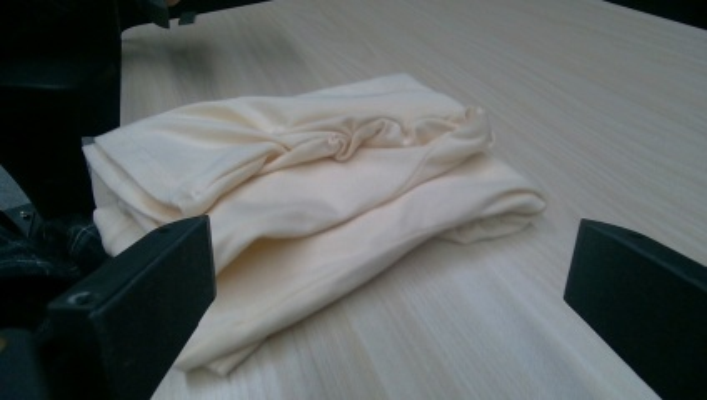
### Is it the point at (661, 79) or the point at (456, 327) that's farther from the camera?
the point at (661, 79)

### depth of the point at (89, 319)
2.1in

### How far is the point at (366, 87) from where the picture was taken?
12.3in

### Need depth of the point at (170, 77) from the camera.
14.7in

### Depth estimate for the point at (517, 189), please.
8.3in

